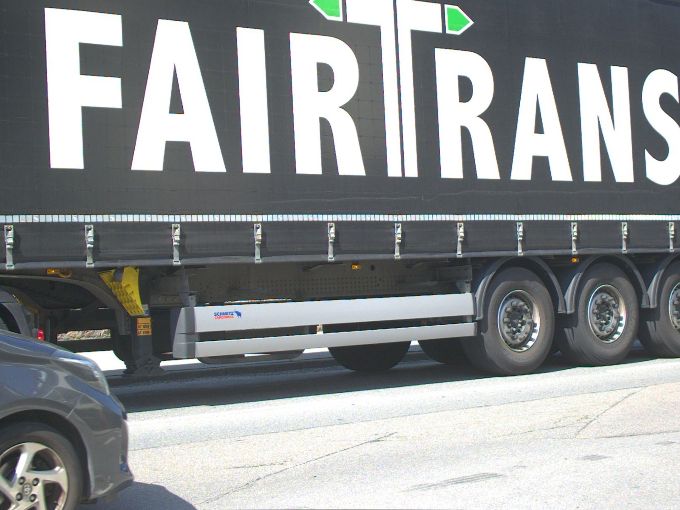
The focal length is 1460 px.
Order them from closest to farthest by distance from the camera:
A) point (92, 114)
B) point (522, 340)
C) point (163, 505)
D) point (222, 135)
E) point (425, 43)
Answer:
point (163, 505) < point (92, 114) < point (222, 135) < point (425, 43) < point (522, 340)

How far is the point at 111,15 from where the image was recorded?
11112 millimetres

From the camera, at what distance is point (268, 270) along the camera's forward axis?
12689 millimetres

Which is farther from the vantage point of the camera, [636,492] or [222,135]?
[222,135]

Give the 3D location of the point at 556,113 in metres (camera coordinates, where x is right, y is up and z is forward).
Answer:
(2.12, 1.38, 14.27)

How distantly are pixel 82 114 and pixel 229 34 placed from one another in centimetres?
147

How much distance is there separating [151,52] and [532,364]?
5.01m

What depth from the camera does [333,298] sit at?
13090 millimetres

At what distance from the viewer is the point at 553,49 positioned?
1432cm

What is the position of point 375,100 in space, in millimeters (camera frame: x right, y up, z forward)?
(318, 1366, 12975)

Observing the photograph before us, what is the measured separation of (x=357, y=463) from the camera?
29.7 feet

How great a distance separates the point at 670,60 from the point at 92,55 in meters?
6.86

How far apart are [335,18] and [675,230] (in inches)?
186

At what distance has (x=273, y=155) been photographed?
1202cm

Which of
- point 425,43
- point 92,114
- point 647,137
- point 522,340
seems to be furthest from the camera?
point 647,137

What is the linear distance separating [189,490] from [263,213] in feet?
13.8

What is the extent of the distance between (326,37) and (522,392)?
3.46 metres

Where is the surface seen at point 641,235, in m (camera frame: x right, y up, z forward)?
(3.10, 0.20, 14.97)

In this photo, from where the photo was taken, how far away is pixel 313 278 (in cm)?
1284

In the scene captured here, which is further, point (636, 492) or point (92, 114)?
point (92, 114)

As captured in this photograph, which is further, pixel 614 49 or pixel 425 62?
pixel 614 49

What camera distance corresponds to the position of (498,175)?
13.7 metres

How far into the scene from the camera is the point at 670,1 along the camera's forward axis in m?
15.5
